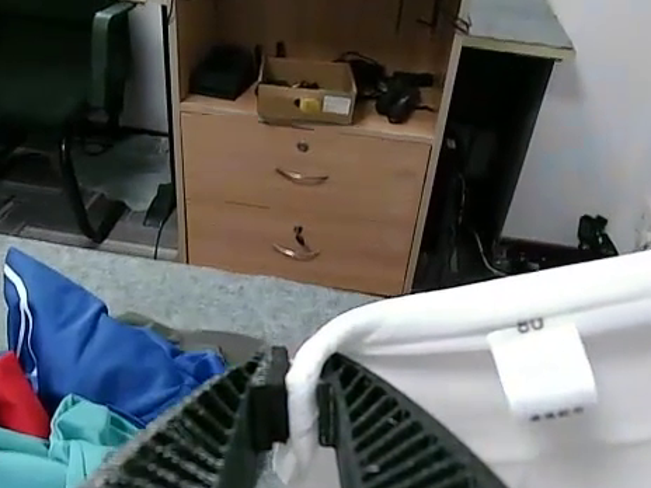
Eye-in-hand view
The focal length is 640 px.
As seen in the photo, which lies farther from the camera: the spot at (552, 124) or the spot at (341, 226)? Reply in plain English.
In this photo, of the spot at (552, 124) and the spot at (341, 226), the more distant one is the spot at (552, 124).
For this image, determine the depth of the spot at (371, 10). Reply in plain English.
The distance between the lens and the spot at (371, 10) is 1.30 meters.
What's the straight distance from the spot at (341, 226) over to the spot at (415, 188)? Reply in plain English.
The 3D distance between the spot at (341, 226) and the spot at (415, 188) comes to 0.18 meters.
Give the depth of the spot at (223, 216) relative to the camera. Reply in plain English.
The estimated depth of the spot at (223, 216) from the camera is 1.37 meters.
